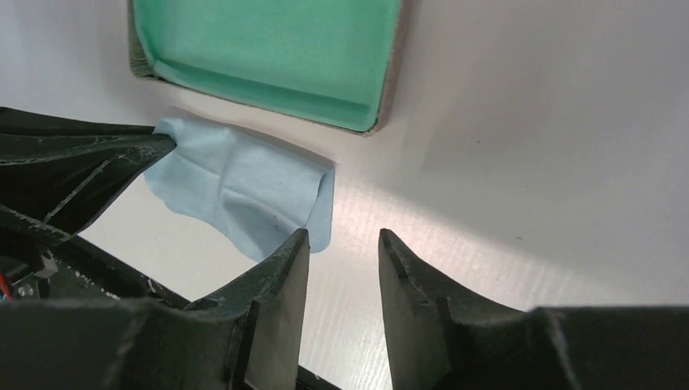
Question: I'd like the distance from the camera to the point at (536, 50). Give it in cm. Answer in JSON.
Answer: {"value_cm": 13.4}

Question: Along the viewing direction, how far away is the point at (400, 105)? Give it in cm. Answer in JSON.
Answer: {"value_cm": 16.2}

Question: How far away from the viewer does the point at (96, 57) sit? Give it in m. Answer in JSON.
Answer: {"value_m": 0.243}

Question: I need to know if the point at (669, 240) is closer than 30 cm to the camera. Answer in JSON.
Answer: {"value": true}

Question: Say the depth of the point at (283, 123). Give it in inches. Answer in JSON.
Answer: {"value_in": 7.5}

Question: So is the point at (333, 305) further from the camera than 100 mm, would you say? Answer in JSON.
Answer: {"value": true}

